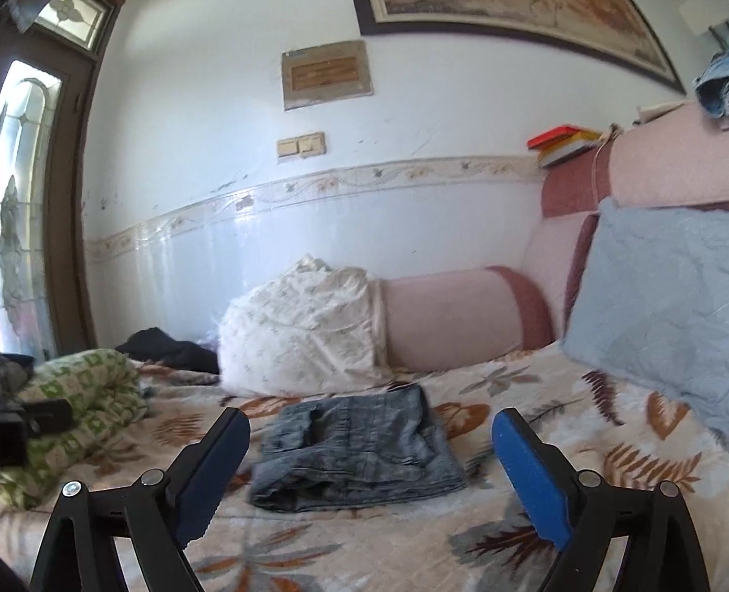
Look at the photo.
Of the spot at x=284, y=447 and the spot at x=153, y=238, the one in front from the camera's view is the spot at x=284, y=447.
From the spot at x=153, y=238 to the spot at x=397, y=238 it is 93.7 centimeters.
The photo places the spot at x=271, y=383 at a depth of 63.4 centimeters.
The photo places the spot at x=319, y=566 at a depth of 20.6 centimeters.
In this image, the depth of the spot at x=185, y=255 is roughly 105.6 centimeters.
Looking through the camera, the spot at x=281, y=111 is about 99.8 centimeters away.
